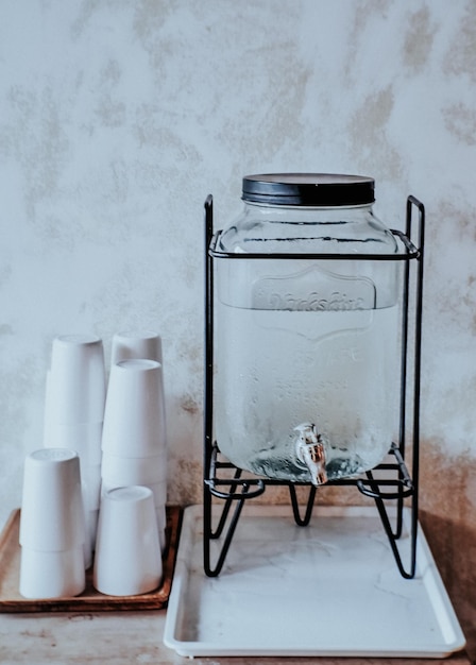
> Do you know how wide the black metal stand at pixel [375, 479] is?
1: 7.8 in
2: 11.5 in
3: 17.0 in
4: 5.3 in
1
> I'm curious how wide the glass beverage dispenser at pixel [304, 336] is.
1: 16.7 in
2: 4.1 in
3: 10.4 in
4: 6.5 in
4
> How much jaw opening does the stack of white cups at pixel [78, 415] require?
1: 0.7 in
2: 1.1 in
3: 2.0 in
4: 0.4 in
3
> How do the stack of white cups at pixel [78, 415] and the black metal stand at pixel [375, 479] compare in size? Which is bigger?
1: the black metal stand
2: the stack of white cups
1
> Figure out whether the black metal stand at pixel [375, 479] or the black screw-on lid at pixel [308, 189] is nearer the camera.
1: the black screw-on lid
2: the black metal stand
1
> The black screw-on lid at pixel [308, 189] or the glass beverage dispenser at pixel [304, 336]: which one's larger?
1: the black screw-on lid
2: the glass beverage dispenser
2
